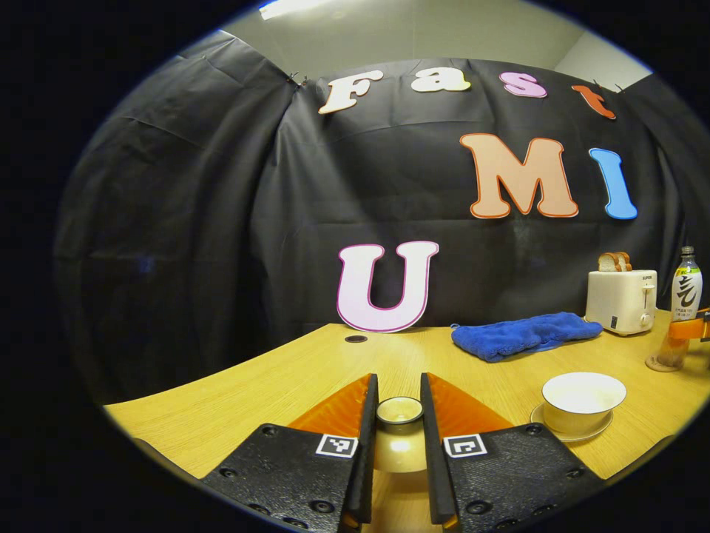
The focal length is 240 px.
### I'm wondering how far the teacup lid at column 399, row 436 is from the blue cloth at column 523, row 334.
A string stretched from the blue cloth at column 523, row 334 to the teacup lid at column 399, row 436 would measure 0.424 m.

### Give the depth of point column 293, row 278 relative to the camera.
The camera depth at point column 293, row 278 is 0.811 m.

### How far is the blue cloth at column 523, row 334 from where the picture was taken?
The blue cloth at column 523, row 334 is at a depth of 0.357 m.

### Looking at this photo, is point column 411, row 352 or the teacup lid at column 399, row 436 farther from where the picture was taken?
Between the teacup lid at column 399, row 436 and point column 411, row 352, the one that lies farther from the camera is point column 411, row 352.

